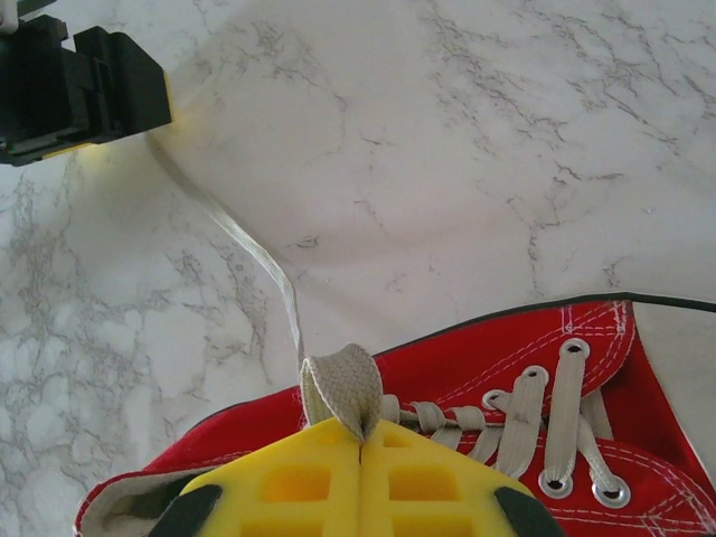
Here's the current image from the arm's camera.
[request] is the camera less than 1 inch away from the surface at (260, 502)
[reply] No.
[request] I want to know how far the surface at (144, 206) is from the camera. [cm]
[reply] 30.4 centimeters.
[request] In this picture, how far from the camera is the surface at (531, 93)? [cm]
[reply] 23.5 centimeters.
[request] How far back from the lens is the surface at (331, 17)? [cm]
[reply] 30.9 centimeters.
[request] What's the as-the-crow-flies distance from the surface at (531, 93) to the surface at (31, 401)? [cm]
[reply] 35.0 centimeters.
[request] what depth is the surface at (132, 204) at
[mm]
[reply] 309 millimeters.
